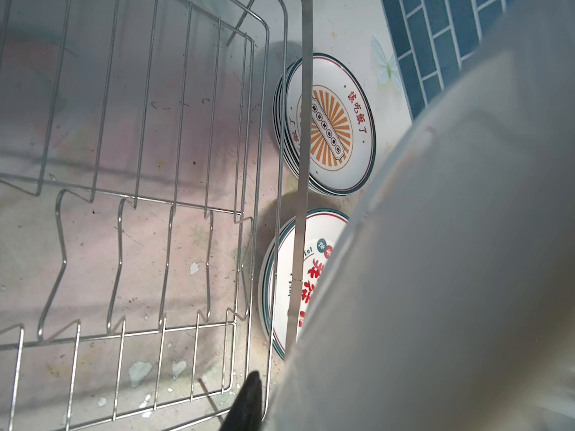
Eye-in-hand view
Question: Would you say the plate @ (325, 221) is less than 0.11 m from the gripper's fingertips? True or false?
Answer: False

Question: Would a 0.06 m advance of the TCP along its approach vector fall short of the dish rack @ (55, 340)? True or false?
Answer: True

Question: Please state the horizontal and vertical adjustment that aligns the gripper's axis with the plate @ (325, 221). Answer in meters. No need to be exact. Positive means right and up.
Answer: 0.04, -0.07

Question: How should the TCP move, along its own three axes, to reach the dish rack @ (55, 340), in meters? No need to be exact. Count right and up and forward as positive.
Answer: -0.19, -0.08, 0.09

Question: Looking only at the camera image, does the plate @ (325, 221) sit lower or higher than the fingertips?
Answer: Higher

